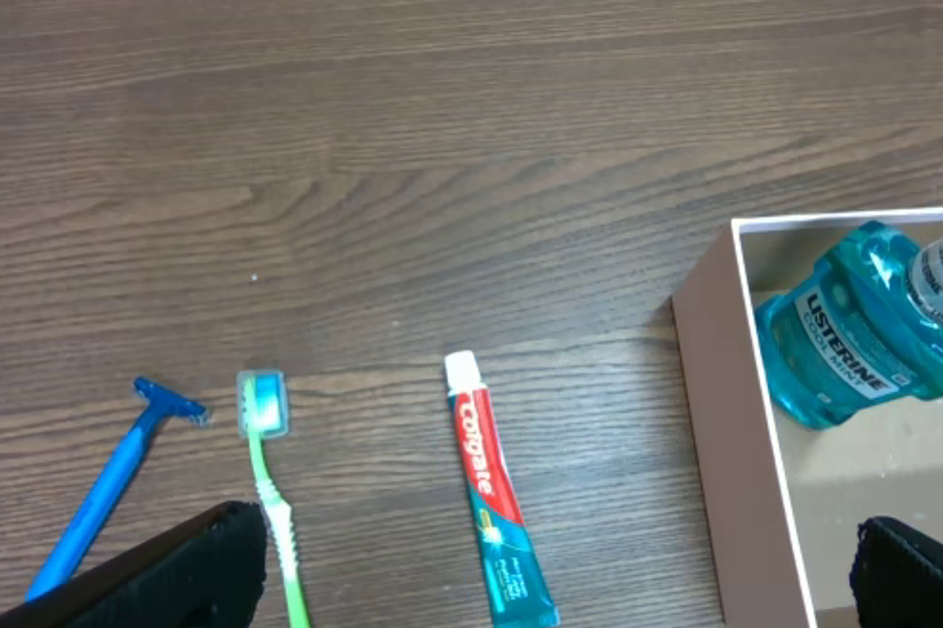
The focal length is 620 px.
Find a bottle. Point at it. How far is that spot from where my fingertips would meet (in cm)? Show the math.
Where the fingertips would meet: pixel (550, 538), depth ≈ 9.5 cm
Bottle: pixel (873, 335), depth ≈ 24.8 cm
Ahead = object depth - fingertip depth = 24.8 - 9.5 = 15.3 cm
Right of the fingertips ≈ 12.9 cm
Down from the fingertips ≈ -2.7 cm
Distance = √(ahead² + right² + down²) = √(15.3² + 12.9² + (-2.7)²) = 20.2 cm
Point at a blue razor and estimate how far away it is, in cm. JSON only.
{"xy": [170, 404], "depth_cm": 32.0}
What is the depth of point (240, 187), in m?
0.372
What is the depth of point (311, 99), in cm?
39.5
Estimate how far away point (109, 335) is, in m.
0.338
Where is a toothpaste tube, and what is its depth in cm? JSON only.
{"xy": [522, 604], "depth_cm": 30.4}
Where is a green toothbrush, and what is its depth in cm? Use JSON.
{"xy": [260, 383], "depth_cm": 32.4}
